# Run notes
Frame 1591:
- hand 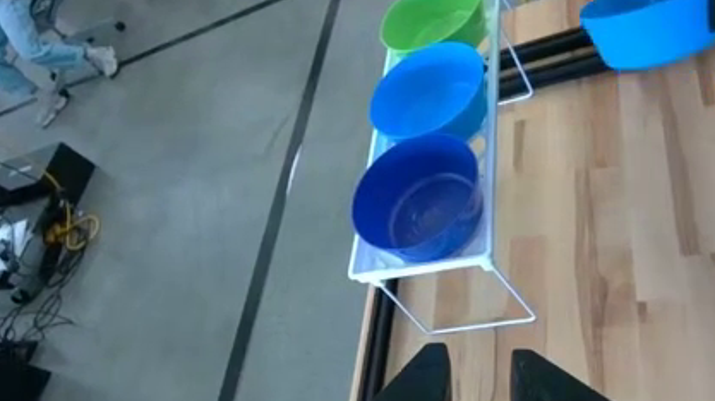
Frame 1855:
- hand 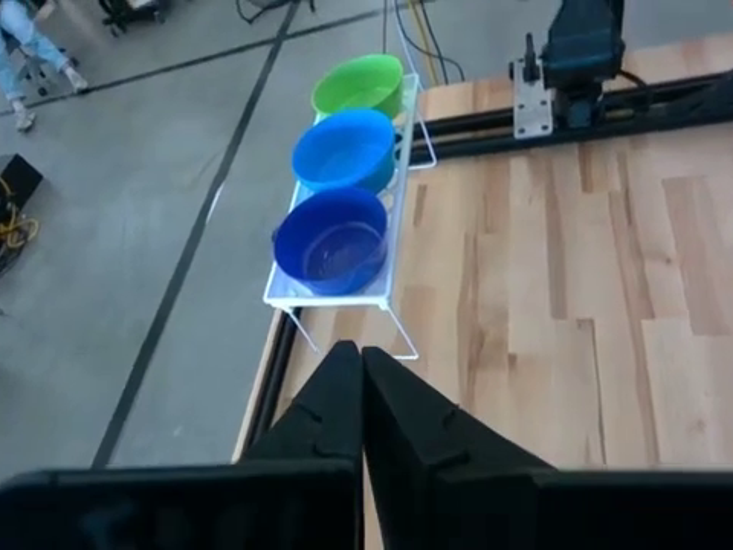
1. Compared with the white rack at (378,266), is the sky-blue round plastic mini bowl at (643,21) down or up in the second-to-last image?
up
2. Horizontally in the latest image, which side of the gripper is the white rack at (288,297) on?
left
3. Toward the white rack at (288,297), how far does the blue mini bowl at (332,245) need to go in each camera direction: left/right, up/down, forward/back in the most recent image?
left 2 inches / down 2 inches / back 1 inch
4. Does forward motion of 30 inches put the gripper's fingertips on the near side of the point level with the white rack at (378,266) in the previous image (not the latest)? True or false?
false
